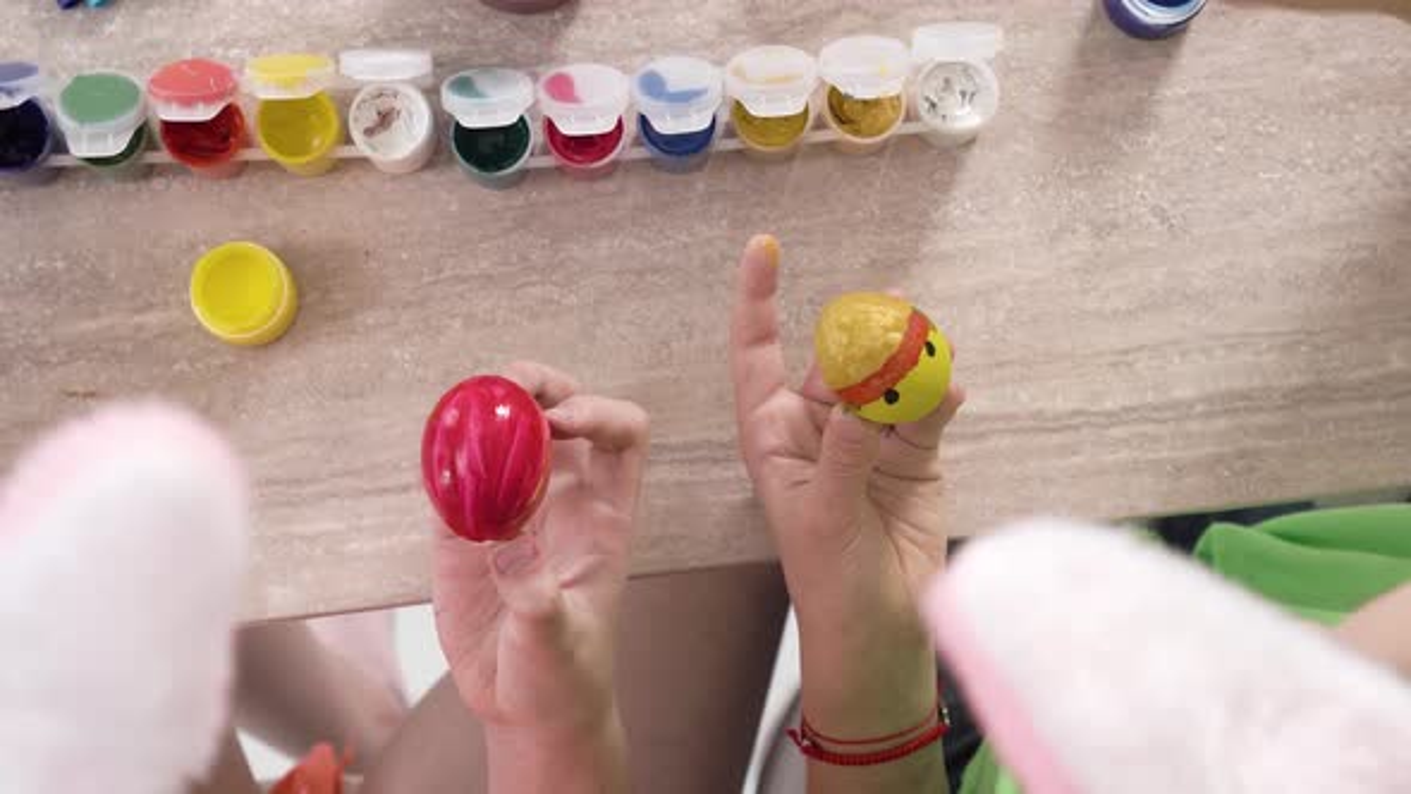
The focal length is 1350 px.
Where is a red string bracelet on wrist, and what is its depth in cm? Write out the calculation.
Location: (874, 756)
Edge pixels: (799, 752), (948, 728)
Size in the image = sqrt((948 - 799)**2 + (752 - 728)**2) = 151 px
Actual size ~ 5.8 cm
Distance from the camera = focal length * actual size / size in the image = 1350 * 5.8 / 151 = 51.9 cm
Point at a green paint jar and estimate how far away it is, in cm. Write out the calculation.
Location: (491, 123)
Edge pixels: (481, 70), (503, 187)
Size in the image = sqrt((503 - 481)**2 + (187 - 70)**2) = 119 px
Actual size ~ 4.6 cm
Distance from the camera = focal length * actual size / size in the image = 1350 * 4.6 / 119 = 52.2 cm
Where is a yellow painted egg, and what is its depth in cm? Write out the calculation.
Location: (881, 357)
Edge pixels: (823, 307), (938, 405)
Size in the image = sqrt((938 - 823)**2 + (405 - 307)**2) = 151 px
Actual size ~ 5.1 cm
Distance from the camera = focal length * actual size / size in the image = 1350 * 5.1 / 151 = 45.6 cm
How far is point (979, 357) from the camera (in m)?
0.527
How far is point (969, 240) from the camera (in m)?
0.533
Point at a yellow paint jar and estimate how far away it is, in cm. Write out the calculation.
Location: (295, 111)
Edge pixels: (281, 56), (314, 175)
Size in the image = sqrt((314 - 281)**2 + (175 - 56)**2) = 123 px
Actual size ~ 4.8 cm
Distance from the camera = focal length * actual size / size in the image = 1350 * 4.8 / 123 = 52.7 cm
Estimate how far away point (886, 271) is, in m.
0.531
